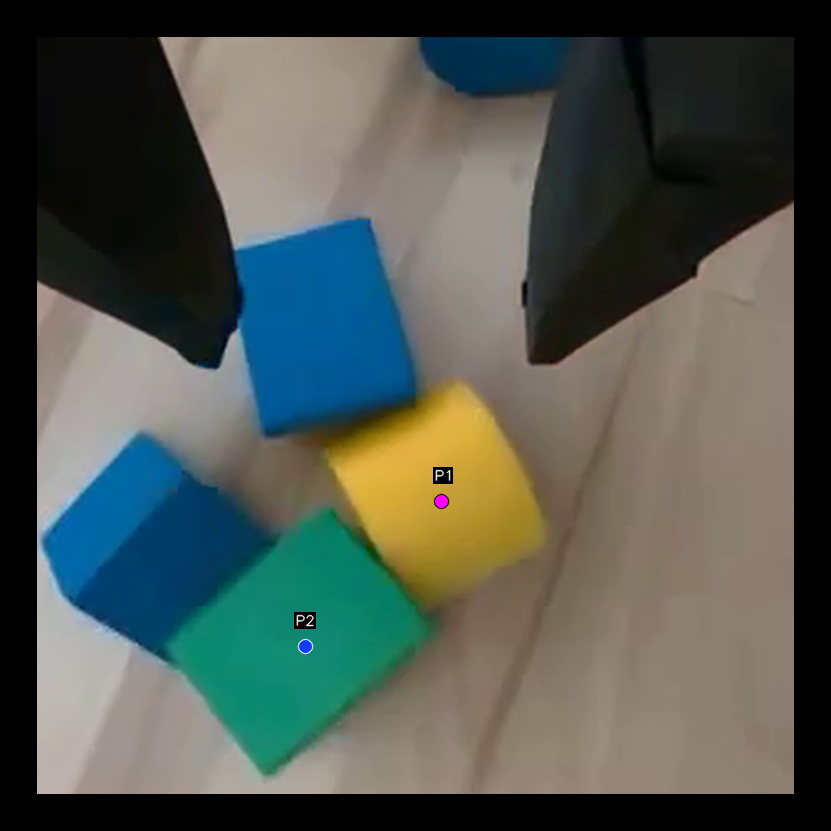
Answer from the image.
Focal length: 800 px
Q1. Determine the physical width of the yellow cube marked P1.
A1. ~31 mm.

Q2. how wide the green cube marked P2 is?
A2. ~39 mm.

